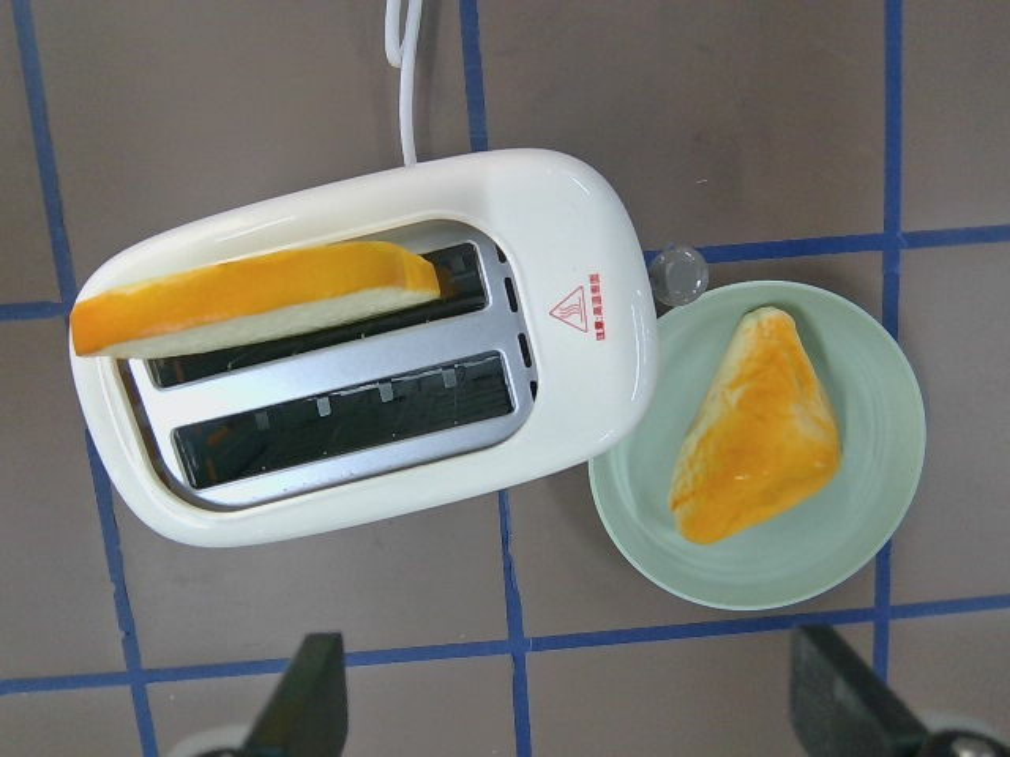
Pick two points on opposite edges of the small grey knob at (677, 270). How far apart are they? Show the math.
Physical size ≈ 2.4 cm
Edges: (672, 247), (686, 305)
Size in pixels = sqrt((686 - 672)^2 + (305 - 247)^2) = 60 px
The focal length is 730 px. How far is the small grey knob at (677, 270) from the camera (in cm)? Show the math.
Depth = focal length * physical size / size in pixels = 730 * 2.4 / 60 = 29.2 cm
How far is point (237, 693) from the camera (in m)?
0.48
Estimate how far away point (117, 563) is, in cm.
45.9
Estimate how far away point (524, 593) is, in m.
0.47
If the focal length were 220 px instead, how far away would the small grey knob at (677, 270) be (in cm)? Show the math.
Depth = focal length * physical size / size in pixels = 220 * 2.4 / 60 = 8.8 cm
